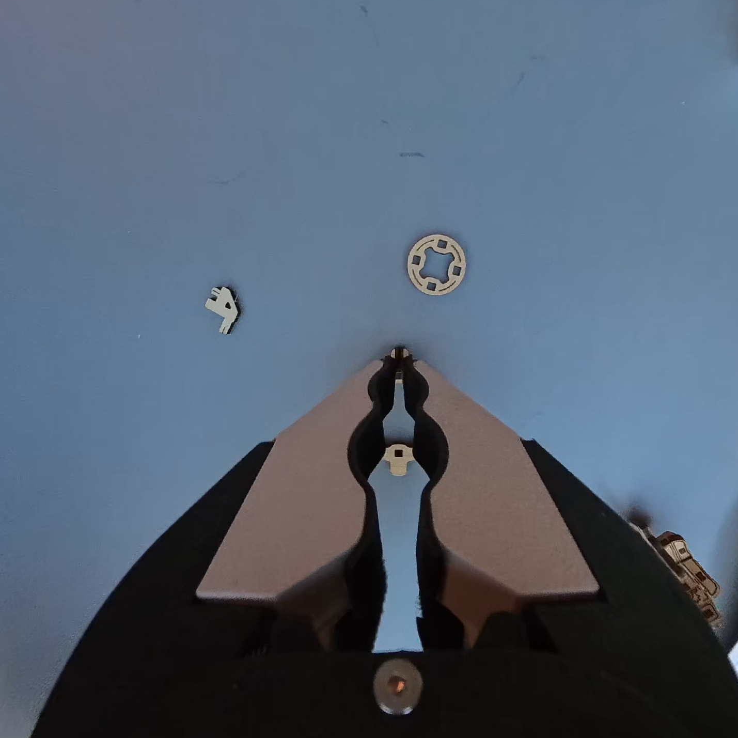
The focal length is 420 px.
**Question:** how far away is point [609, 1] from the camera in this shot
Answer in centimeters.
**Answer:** 14.2 cm

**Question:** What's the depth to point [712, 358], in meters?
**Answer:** 0.156 m

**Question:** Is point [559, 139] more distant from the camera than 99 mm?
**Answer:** yep

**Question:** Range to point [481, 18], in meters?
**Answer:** 0.145 m

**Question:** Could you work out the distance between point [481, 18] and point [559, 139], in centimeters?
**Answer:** 4.7 cm

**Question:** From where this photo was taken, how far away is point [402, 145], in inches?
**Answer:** 6.0 in

